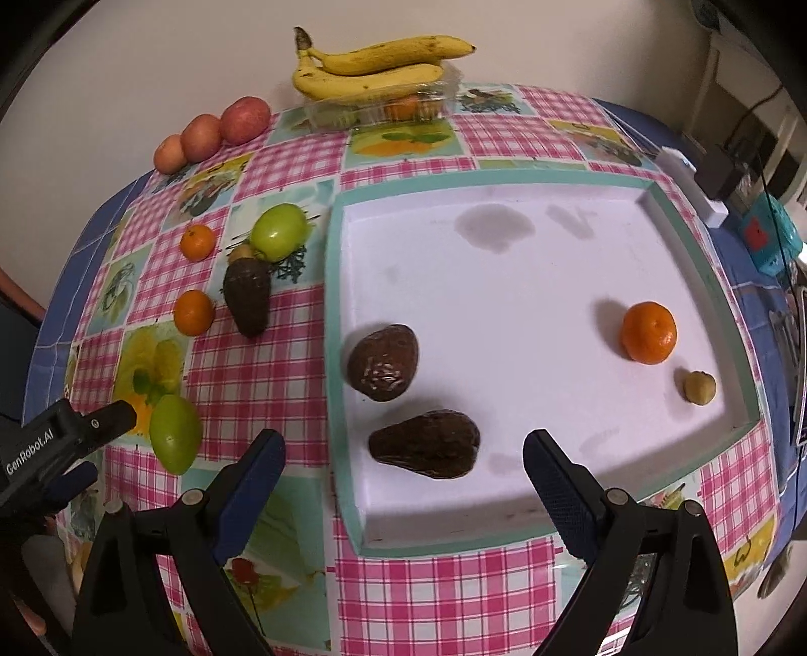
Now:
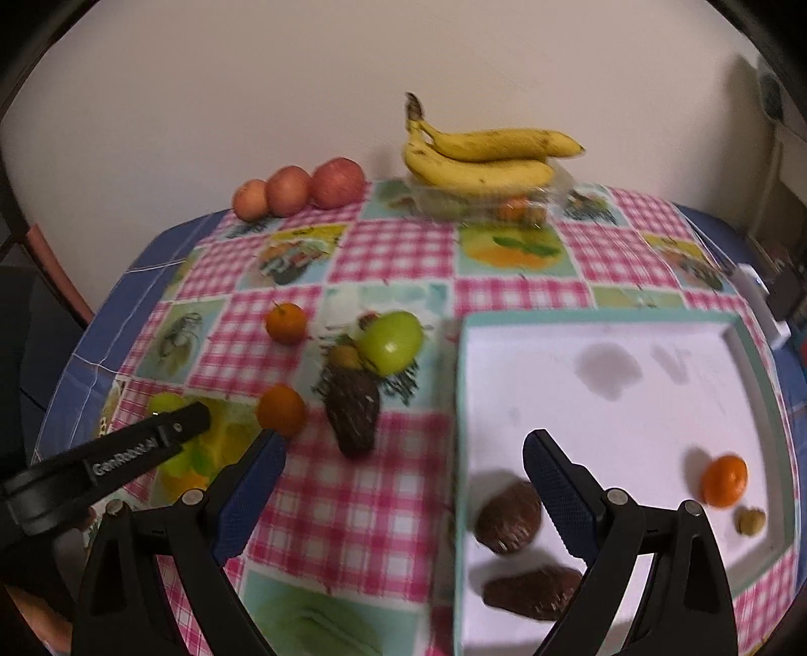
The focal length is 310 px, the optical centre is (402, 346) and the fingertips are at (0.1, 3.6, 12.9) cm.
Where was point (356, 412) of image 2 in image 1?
[246, 292]
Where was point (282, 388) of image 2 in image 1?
[191, 293]
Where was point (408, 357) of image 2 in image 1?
[293, 240]
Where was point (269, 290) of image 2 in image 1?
[186, 223]
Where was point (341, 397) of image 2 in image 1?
[234, 285]
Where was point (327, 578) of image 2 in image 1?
[239, 455]
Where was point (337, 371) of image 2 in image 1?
[232, 265]
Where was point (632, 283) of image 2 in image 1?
[526, 156]
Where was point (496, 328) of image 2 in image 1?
[370, 202]
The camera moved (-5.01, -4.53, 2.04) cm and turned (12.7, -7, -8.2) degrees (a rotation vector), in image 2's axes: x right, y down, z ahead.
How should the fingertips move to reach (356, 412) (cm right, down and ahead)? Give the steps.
Same point in image 1: (246, 292)
Lens distortion: too large to triangulate
Estimated depth ≈ 18.2 cm
Right of the camera = (x - centre x) · depth / focal length = (356 - 402) · 18.2 / 310 = -2.7 cm
Down from the camera = (y - centre y) · depth / focal length = (412 - 346) · 18.2 / 310 = 3.9 cm
Offset = (right, down, depth) - fingertips = (-2.7, 3.9, 18.2) - (0.1, 3.6, 12.9) = (-2.8, 0.3, 5.3) cm
Between the fingers? no
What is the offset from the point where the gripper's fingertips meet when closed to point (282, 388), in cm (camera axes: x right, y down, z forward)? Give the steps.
Same point in image 1: (191, 293)
Lens distortion: too large to triangulate
Estimated depth ≈ 19.8 cm
Right of the camera ≈ -8.1 cm
Down from the camera ≈ 2.8 cm
Offset = (right, down, depth) - fingertips = (-8.1, 2.8, 19.8) - (0.1, 3.6, 12.9) = (-8.2, -0.8, 6.9) cm
Between the fingers? no
